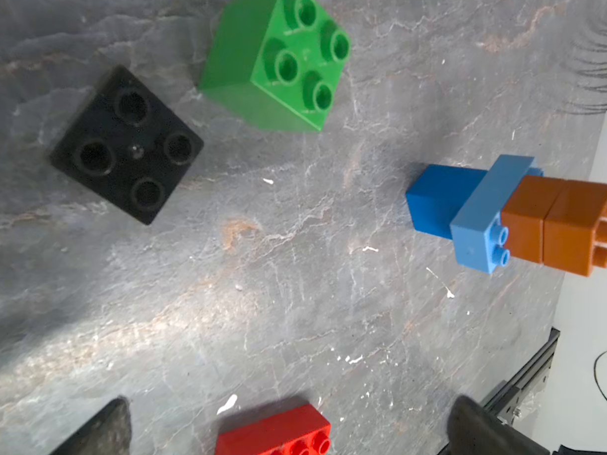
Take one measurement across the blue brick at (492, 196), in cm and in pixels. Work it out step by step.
True size ≈ 6.8 cm
Endpoints: (472, 268), (504, 155)
Size in pixels = sqrt((504 - 472)^2 + (268 - 155)^2) = 117 px
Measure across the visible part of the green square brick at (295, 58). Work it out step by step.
True size ≈ 4.6 cm
Endpoints: (217, 31), (341, 74)
Size in pixels = sqrt((341 - 217)^2 + (74 - 31)^2) = 131 px
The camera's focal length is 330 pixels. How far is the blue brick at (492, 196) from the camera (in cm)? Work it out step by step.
Distance from the camera = focal length * true size / size in pixels = 330 * 6.8 / 117 = 19.2 cm
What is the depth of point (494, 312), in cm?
38.2
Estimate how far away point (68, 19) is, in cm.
9.7
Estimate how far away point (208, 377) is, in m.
0.154
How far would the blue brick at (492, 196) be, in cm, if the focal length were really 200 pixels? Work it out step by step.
Distance from the camera = focal length * true size / size in pixels = 200 * 6.8 / 117 = 11.6 cm
